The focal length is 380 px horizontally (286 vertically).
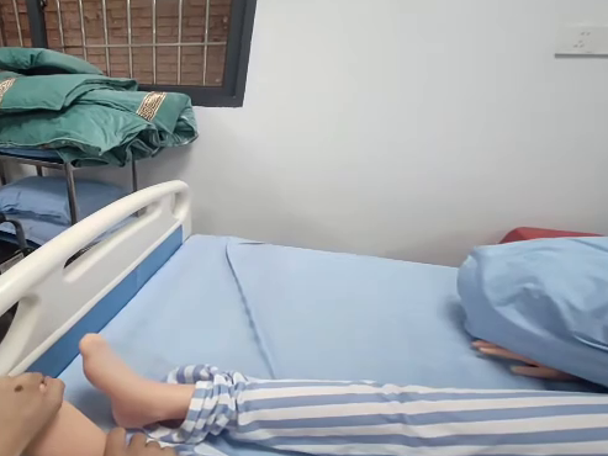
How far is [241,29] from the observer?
4.199 feet

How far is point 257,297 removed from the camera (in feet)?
2.815

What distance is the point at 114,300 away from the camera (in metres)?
0.669

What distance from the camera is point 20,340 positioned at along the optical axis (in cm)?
42.4

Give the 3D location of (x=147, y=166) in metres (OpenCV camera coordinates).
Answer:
(-0.628, -0.335, 1.453)

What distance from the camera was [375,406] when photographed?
53.8cm

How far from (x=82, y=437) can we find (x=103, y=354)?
4.48 inches

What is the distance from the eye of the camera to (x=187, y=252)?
0.994 metres

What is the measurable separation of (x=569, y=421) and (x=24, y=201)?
1.639 metres

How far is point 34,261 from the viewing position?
42.7cm

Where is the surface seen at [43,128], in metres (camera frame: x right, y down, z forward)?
(-0.763, -0.401, 0.965)

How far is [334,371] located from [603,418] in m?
0.310

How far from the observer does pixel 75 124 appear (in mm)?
920

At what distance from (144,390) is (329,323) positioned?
43.7cm

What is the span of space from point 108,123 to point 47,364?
34.17 inches

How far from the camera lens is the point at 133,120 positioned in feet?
3.479

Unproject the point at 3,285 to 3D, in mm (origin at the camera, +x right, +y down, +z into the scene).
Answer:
(-354, 95, 380)
